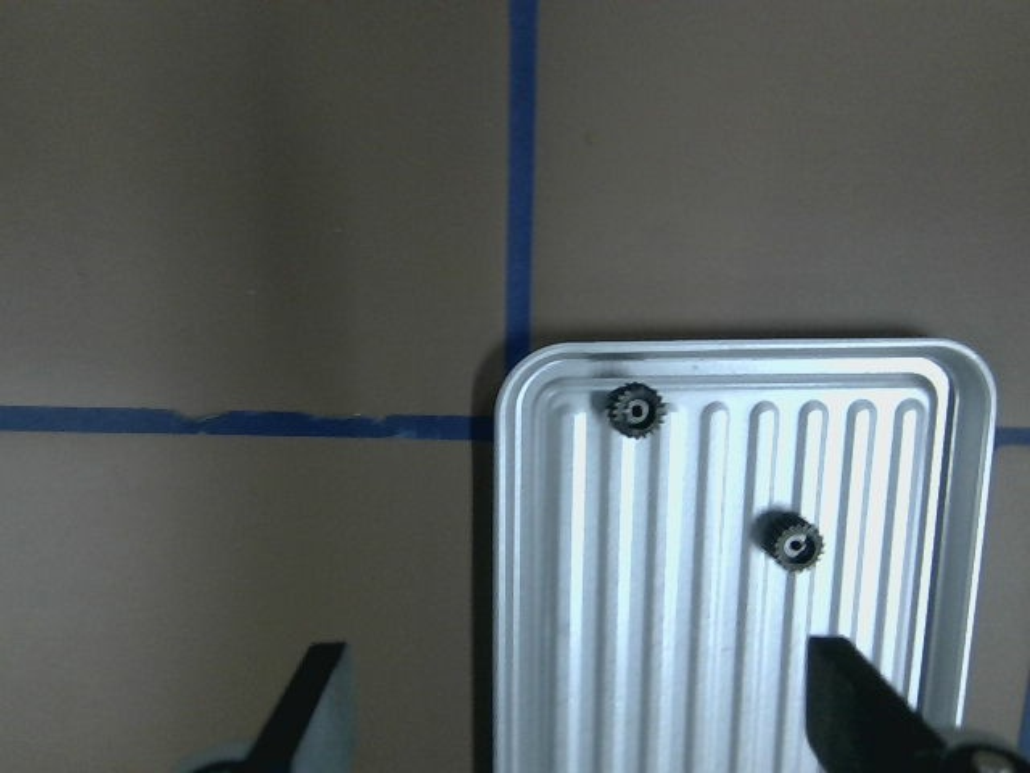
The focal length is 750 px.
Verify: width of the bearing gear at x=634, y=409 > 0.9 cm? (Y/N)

Y

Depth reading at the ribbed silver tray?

Close to 31.5 cm.

